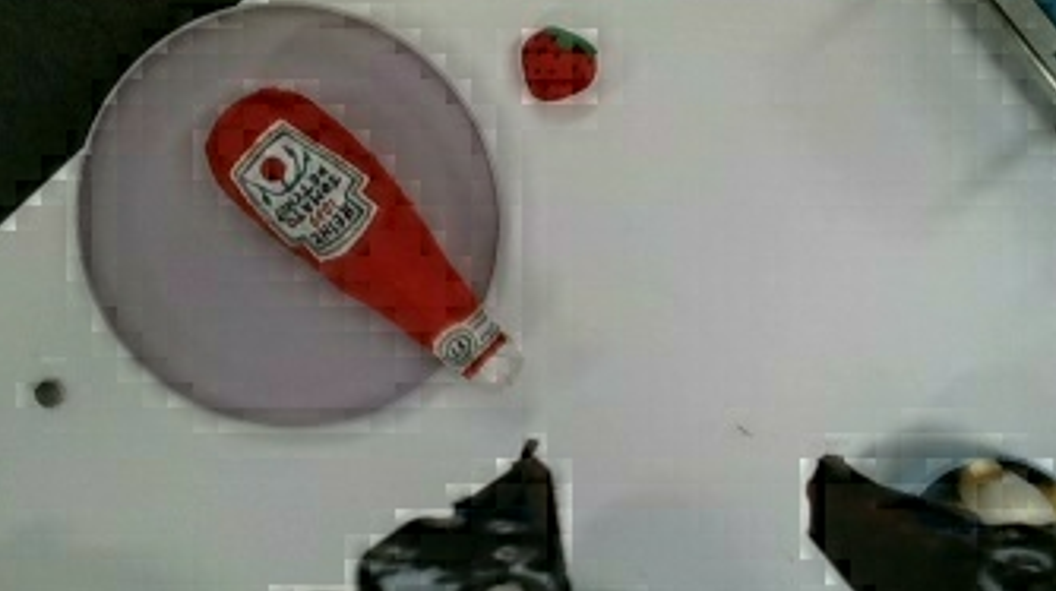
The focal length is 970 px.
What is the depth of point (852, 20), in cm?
58.6
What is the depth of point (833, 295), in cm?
59.1
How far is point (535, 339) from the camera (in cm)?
58.5
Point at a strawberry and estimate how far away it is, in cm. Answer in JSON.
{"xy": [558, 61], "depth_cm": 56.5}
